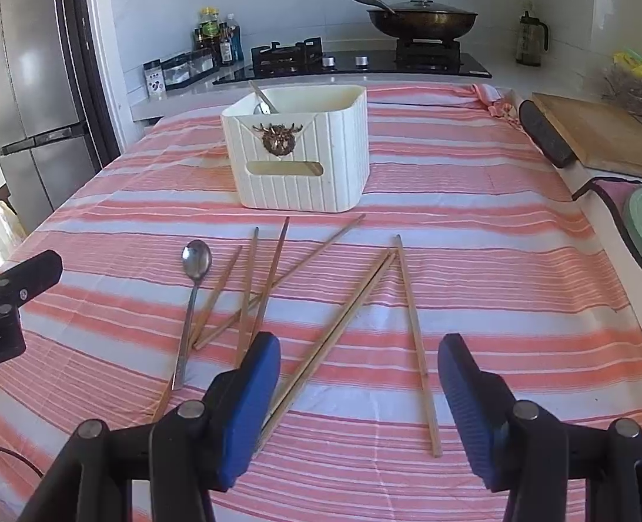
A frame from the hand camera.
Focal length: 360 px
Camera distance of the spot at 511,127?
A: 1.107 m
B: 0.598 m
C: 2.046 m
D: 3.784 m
B
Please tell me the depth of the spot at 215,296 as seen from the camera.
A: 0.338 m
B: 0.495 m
A
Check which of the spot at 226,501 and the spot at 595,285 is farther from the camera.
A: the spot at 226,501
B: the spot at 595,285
B
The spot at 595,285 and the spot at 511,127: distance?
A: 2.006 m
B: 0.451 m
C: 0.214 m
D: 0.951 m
B
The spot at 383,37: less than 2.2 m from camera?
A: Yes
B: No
A
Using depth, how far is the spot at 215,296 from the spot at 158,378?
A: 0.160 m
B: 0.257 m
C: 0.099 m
C
